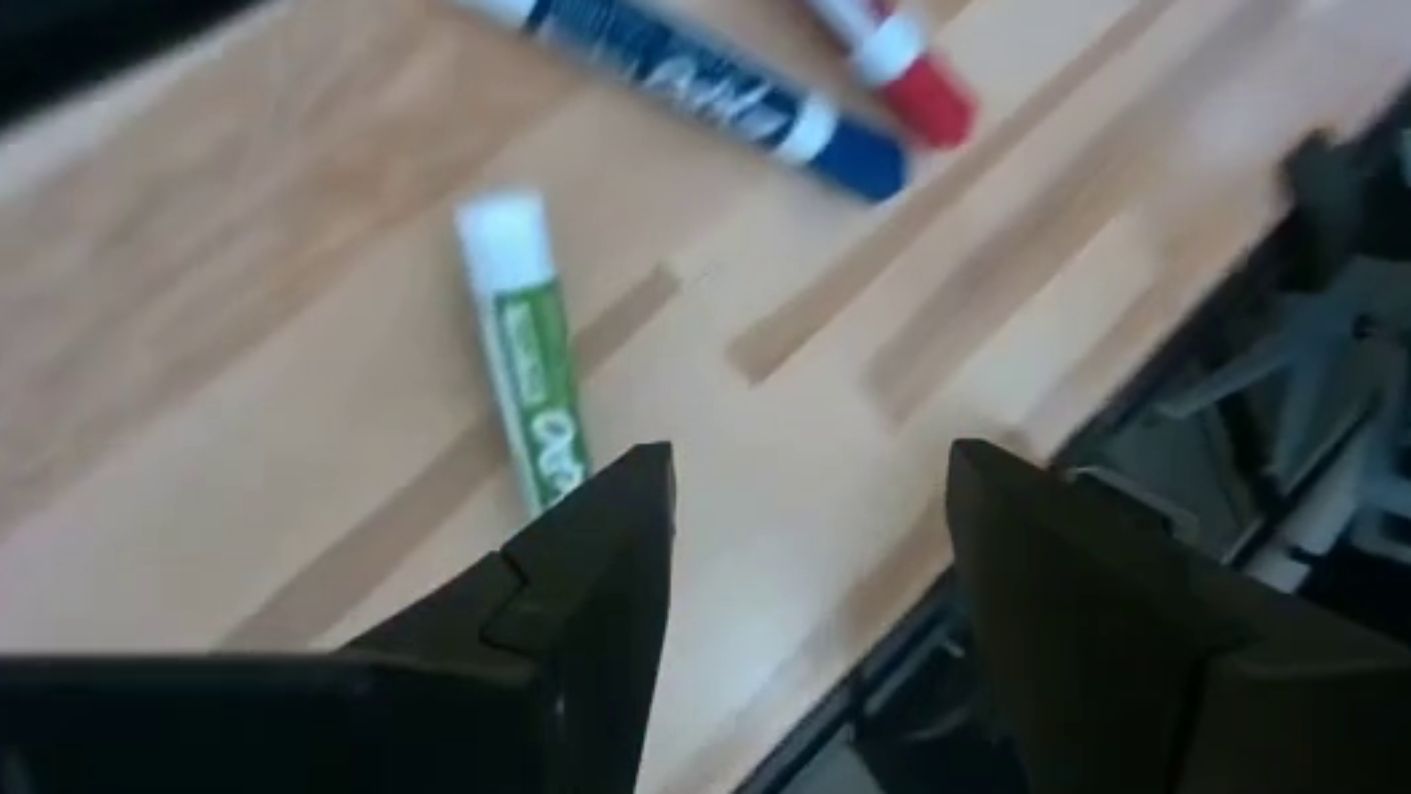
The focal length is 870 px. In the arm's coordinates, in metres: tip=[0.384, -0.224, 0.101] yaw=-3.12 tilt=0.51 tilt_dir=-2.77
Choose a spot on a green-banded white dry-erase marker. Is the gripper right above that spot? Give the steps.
Green-banded white dry-erase marker: pixel (522, 354)
Where the gripper would land: (568, 343)
Offset right in the image ≈ -0.015 m
Offset up in the image ≈ 0.001 m
Image right, in the arm's axes = (cos(yaw), sin(yaw)) = (cos(-3.12), sin(-3.12)) = (-1.000, -0.022)
Image up, in the arm's axes = (-sin(yaw), cos(yaw)) = (0.022, -1.000)
Move = offset right × image right + offset up × image up = -0.015 × (-1.000, -0.022) + 0.001 × (0.022, -1.000) = (0.015, -0.001) m
Goal = tip + move = (0.384, -0.224) + (0.015, -0.001) = (0.399, -0.225) m
Length of the move = √(0.015² + (-0.001)²) = 0.015 m
Lined up (within 0.02 m)? 0.015 < 0.02, so yes
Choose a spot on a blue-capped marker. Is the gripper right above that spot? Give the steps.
Blue-capped marker: pixel (680, 84)
Where the gripper would land: (568, 343)
Offset right in the image ≈ 0.022 m
Offset up in the image ≈ 0.059 m
Image right, in the arm's axes = (cos(yaw), sin(yaw)) = (cos(-3.12), sin(-3.12)) = (-1.000, -0.022)
Image up, in the arm's axes = (-sin(yaw), cos(yaw)) = (0.022, -1.000)
Move = offset right × image right + offset up × image up = 0.022 × (-1.000, -0.022) + 0.059 × (0.022, -1.000) = (-0.021, -0.059) m
Goal = tip + move = (0.384, -0.224) + (-0.021, -0.059) = (0.363, -0.283) m
Length of the move = √((-0.021)² + (-0.059)²) = 0.063 m
Lined up (within 0.02 m)? 0.063 ≥ 0.02, so no
